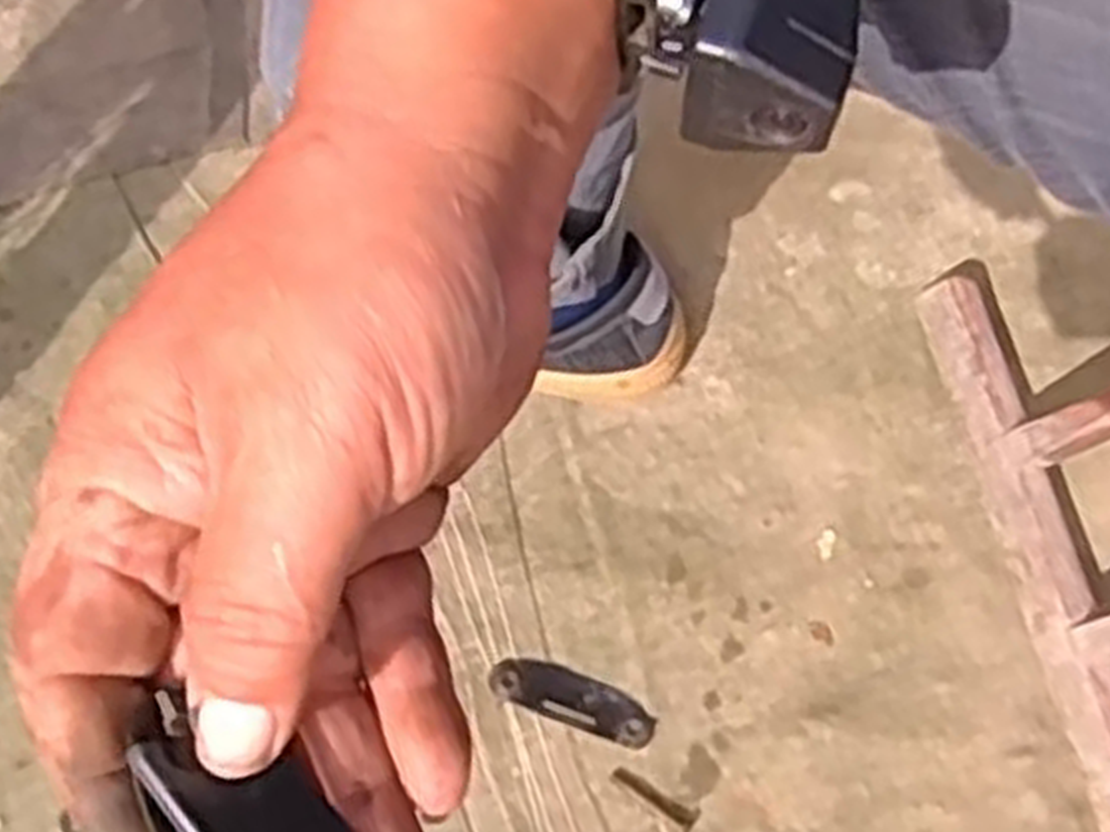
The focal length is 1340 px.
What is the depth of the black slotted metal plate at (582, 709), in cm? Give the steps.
Edges: (492, 669), (655, 730)
Real size: about 9.0 cm
Size in the image = sqrt((655 - 492)^2 + (730 - 669)^2) = 174 px
Distance = focal length * real size / size in the image = 1340 * 9.0 / 174 = 69.3 cm
